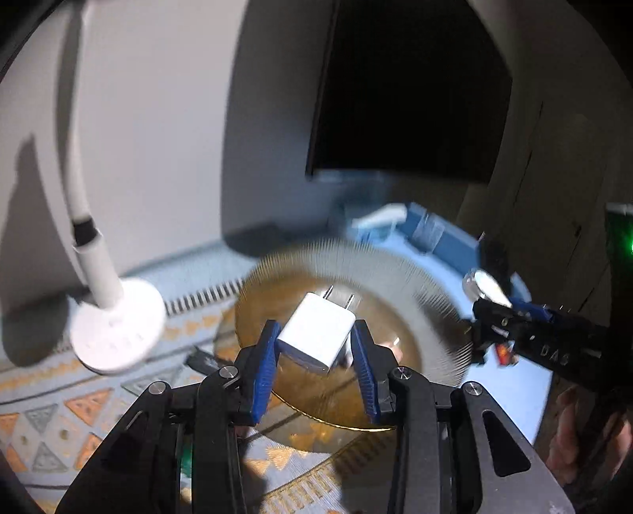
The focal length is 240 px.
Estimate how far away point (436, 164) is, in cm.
46.9
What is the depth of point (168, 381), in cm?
21.0
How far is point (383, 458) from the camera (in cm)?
18.0
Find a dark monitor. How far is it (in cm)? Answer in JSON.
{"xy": [416, 84], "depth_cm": 29.9}
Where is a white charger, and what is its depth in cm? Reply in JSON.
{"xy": [313, 338], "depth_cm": 10.1}
